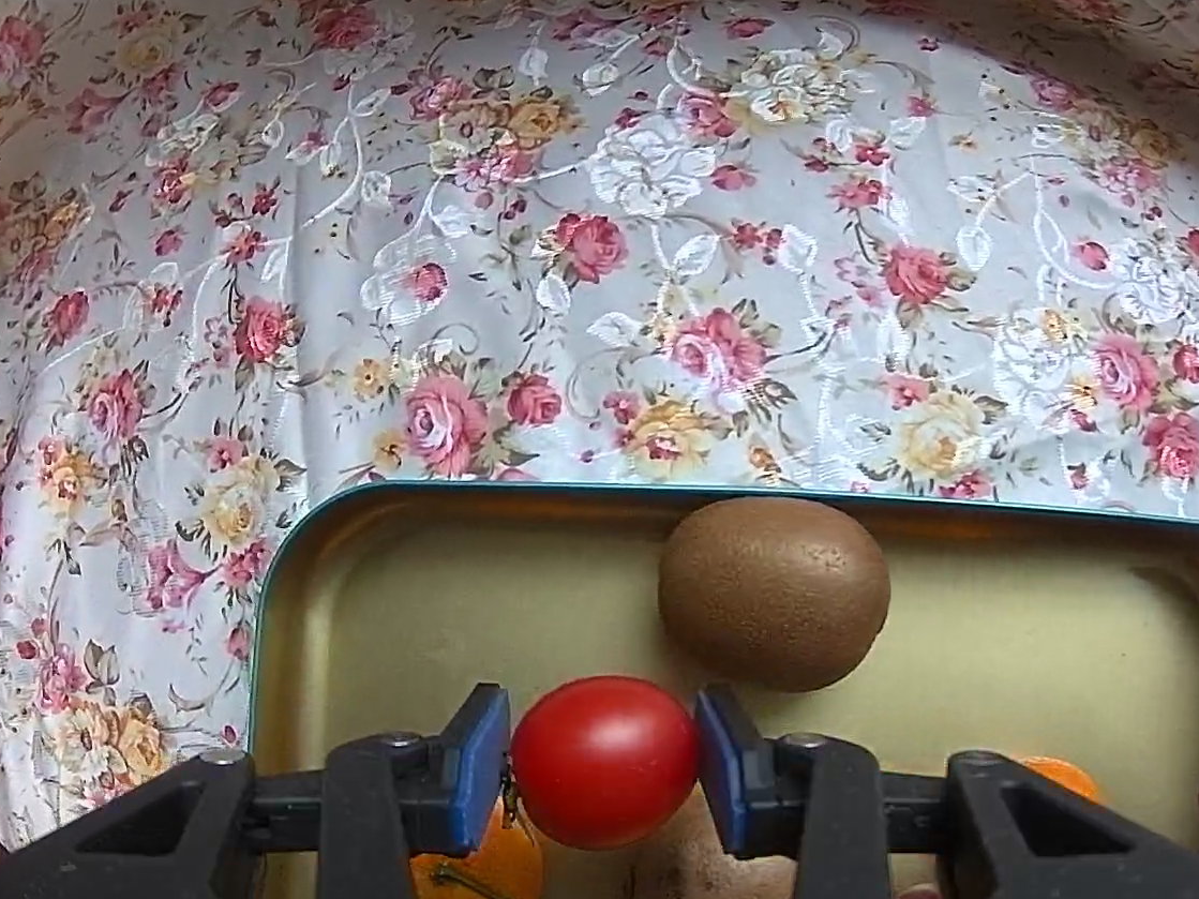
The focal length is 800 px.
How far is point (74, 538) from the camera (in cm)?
24.8
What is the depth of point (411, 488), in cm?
20.8
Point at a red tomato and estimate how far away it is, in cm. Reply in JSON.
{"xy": [603, 763], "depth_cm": 12.9}
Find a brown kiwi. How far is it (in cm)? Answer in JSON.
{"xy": [772, 592], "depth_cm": 18.4}
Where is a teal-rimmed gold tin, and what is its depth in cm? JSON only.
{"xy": [430, 592], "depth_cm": 23.4}
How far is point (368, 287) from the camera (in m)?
0.258
